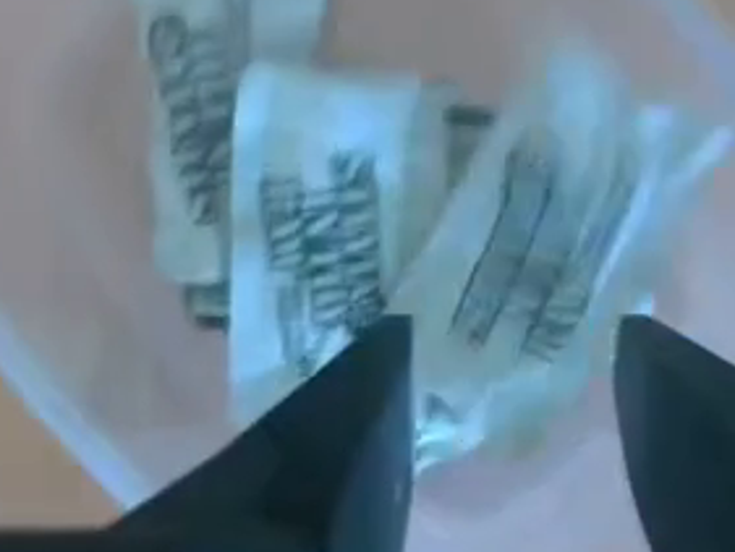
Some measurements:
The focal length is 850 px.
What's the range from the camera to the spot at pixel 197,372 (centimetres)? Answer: 15.6 centimetres
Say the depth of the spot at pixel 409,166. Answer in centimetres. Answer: 13.1 centimetres
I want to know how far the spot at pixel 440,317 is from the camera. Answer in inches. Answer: 5.3 inches
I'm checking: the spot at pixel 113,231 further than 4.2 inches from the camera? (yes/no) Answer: yes
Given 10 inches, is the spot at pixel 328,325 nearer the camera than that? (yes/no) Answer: yes
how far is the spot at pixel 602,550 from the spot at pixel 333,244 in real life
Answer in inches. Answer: 3.2 inches
